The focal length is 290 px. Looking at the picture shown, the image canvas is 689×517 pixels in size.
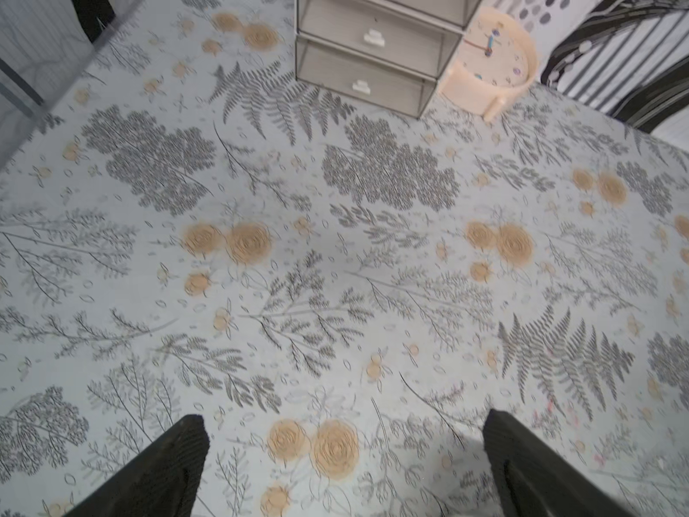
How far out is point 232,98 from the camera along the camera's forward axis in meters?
0.313

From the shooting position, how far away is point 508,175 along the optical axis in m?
0.347

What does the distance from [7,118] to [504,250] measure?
533 mm

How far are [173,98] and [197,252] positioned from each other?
0.163m

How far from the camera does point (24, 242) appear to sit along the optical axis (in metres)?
0.240

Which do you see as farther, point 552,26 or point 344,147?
point 552,26

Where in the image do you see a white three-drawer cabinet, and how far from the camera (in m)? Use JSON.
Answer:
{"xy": [364, 57], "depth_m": 0.289}

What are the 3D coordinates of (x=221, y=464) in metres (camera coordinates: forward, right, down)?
(0.221, -0.095, 0.148)

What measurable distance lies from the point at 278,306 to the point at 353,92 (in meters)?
0.237

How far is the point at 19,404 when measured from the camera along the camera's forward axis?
209 millimetres

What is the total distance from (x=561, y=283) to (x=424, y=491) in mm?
241

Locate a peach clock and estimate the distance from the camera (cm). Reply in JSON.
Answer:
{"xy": [494, 57], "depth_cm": 35.7}

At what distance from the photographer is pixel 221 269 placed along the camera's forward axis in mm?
261

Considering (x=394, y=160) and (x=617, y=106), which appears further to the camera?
(x=617, y=106)

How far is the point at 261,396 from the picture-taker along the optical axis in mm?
238

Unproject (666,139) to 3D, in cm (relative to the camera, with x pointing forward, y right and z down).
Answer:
(41.2, 44.8, -15.6)

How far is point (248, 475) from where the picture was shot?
22.2 cm

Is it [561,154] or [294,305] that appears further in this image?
[561,154]

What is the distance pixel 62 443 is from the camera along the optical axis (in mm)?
208
